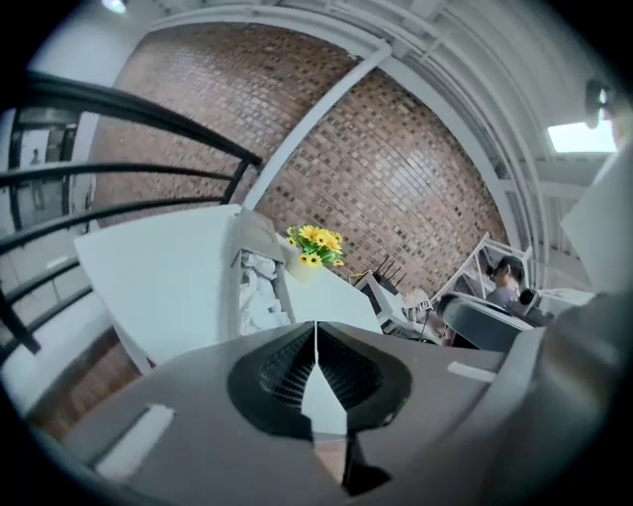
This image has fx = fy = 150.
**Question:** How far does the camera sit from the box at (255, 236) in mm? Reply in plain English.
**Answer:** From the lens, the box at (255, 236) is about 370 millimetres away.

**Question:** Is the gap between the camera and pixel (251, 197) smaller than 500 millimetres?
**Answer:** no

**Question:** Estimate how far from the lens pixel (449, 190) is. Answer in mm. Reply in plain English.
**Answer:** The range from the camera to pixel (449, 190) is 1112 millimetres.

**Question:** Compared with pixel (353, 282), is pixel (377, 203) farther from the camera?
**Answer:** no

